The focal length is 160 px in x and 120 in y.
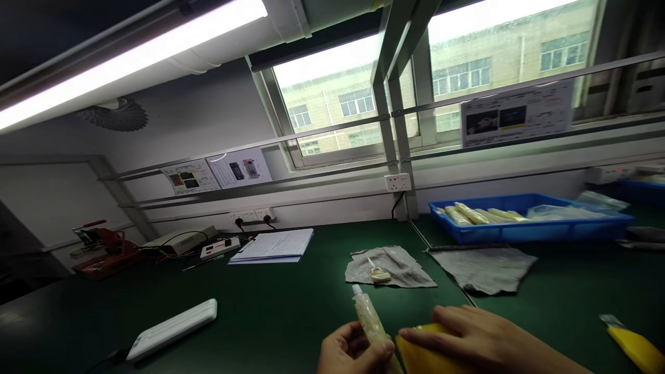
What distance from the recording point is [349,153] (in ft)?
2.65

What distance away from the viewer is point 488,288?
13.73 inches

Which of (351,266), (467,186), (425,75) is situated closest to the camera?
(351,266)

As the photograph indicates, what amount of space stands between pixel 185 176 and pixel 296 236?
693 millimetres

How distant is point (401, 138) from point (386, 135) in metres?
0.06

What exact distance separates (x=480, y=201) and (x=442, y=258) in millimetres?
376

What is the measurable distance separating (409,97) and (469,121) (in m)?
0.33

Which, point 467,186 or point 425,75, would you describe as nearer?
point 425,75

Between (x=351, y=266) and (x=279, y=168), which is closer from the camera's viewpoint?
(x=351, y=266)

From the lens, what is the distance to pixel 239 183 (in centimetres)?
77.8

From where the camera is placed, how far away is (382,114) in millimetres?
578

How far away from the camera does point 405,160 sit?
631 millimetres

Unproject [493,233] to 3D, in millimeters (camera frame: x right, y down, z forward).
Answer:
(468, 172, 465)

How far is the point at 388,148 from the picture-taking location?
0.62m

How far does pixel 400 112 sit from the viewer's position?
56.7 centimetres

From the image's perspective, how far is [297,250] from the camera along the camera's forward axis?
2.068 feet

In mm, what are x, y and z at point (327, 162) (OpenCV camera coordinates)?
(-14, -172, 827)

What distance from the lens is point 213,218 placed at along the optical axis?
95.3 cm

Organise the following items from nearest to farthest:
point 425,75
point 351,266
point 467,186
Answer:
point 351,266
point 425,75
point 467,186

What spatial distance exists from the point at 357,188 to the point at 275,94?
2.251ft

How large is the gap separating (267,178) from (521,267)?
2.867ft

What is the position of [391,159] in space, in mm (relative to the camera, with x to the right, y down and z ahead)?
(242, -152, 635)
